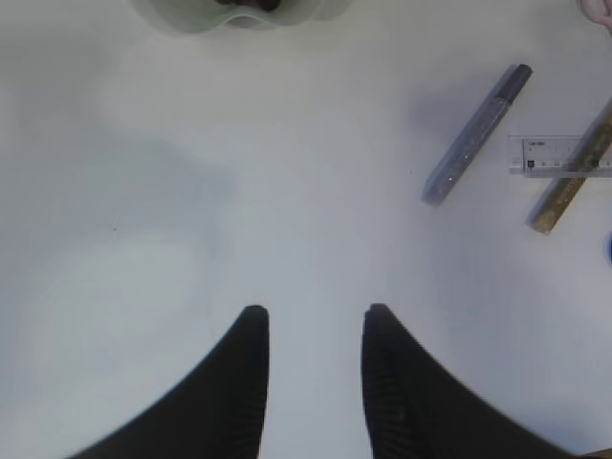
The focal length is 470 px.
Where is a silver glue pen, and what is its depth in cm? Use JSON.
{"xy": [483, 124], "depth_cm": 35.7}
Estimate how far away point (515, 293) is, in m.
0.36
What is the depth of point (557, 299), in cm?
35.9
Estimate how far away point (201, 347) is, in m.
0.34
